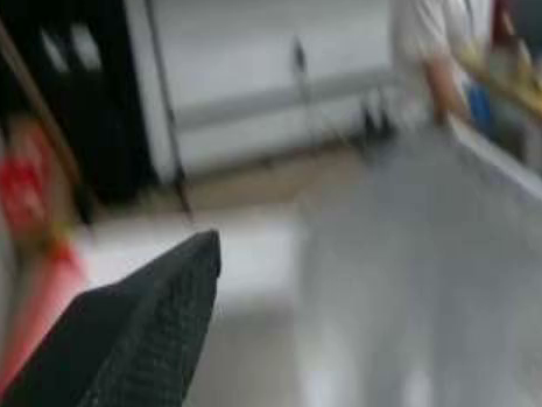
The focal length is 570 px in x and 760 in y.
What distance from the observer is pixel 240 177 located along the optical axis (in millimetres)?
2467

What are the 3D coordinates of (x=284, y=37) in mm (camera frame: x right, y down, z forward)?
(77, -568, 2674)

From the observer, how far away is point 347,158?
2577 millimetres

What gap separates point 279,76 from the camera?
2.73m

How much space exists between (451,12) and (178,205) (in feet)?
4.20

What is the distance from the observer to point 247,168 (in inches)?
98.93

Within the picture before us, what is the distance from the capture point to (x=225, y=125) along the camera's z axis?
9.011 ft

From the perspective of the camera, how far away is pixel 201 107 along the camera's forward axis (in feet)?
8.87

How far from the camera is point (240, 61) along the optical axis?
267.2 cm

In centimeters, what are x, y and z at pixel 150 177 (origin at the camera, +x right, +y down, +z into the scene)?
(-50.6, -7.9, 263.8)

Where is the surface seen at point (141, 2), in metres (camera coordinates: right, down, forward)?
(-0.510, -0.613, 2.495)

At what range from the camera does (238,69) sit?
8.803 feet

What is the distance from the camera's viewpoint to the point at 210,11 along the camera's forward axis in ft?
8.41
